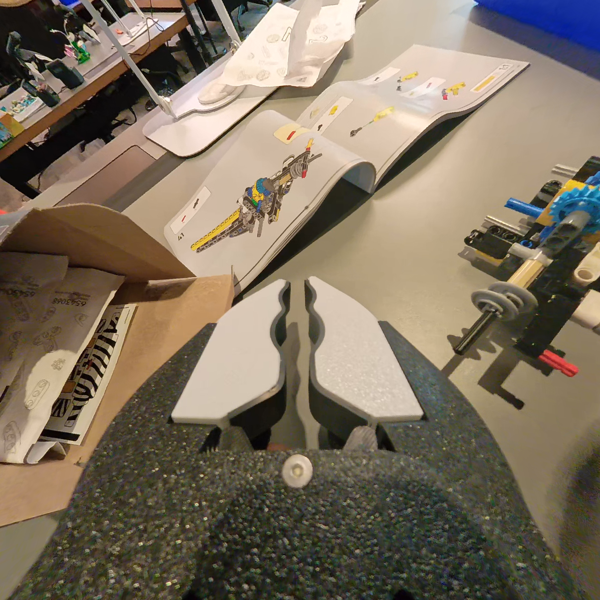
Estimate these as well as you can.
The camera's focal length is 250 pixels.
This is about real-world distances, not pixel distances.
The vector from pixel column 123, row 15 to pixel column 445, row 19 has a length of 2181 millimeters.
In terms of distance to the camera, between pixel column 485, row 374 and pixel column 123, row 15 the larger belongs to pixel column 123, row 15.
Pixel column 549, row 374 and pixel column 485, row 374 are 27 millimeters apart.
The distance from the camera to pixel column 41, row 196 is 373 millimeters.
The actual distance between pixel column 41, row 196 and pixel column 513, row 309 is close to 566 millimeters.
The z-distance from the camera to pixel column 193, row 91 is 385 millimeters.
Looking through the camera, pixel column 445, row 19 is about 295 millimeters away.
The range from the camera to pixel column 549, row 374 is 125 millimeters.
